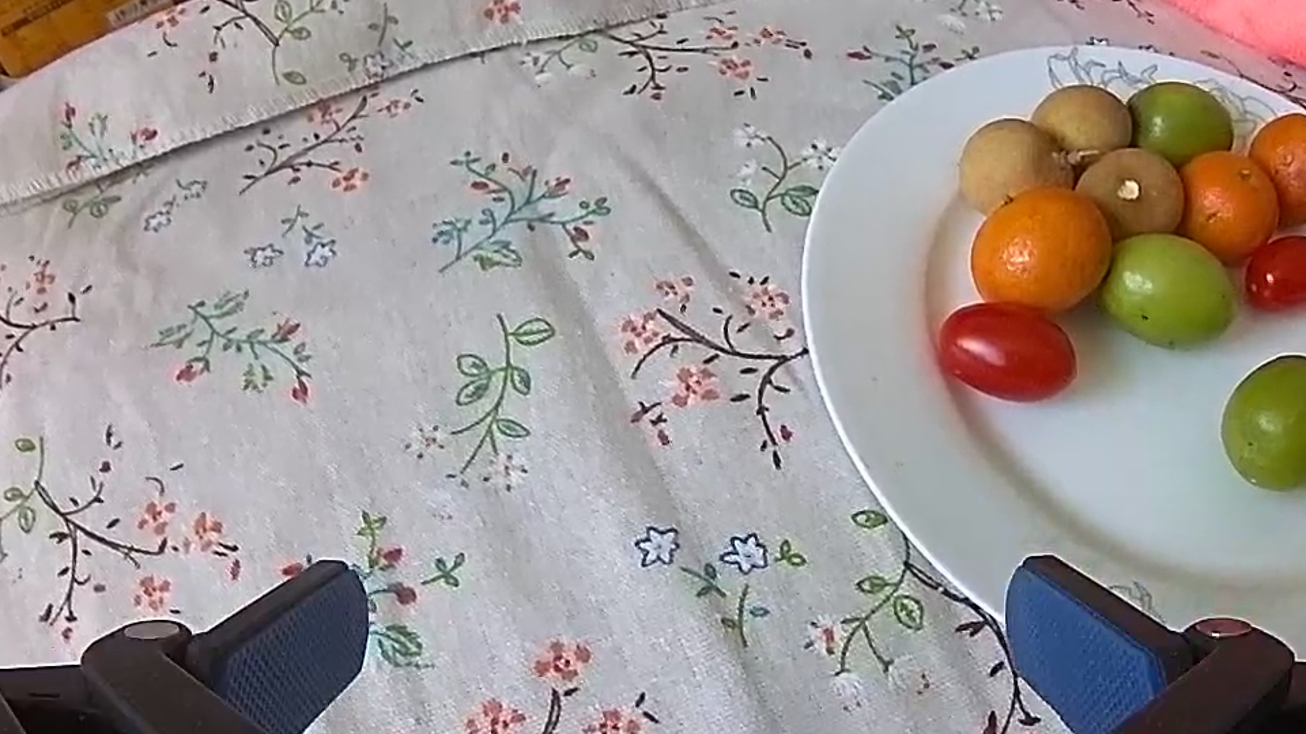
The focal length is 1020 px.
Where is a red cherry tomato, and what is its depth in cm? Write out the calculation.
Pixel: (1010, 351)
Edges: (1006, 303), (1006, 398)
Size in the image = 398 - 303 = 95 px
Actual size ≈ 2.1 cm
Depth = focal length × actual size / size in the image = 1020 × 2.1 / 95 = 22.5 cm
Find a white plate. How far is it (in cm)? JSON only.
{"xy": [1108, 475], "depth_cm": 21.1}
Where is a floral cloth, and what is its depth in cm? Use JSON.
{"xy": [404, 260], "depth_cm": 26.5}
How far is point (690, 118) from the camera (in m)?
0.292
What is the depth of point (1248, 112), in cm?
27.7
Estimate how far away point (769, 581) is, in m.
0.209
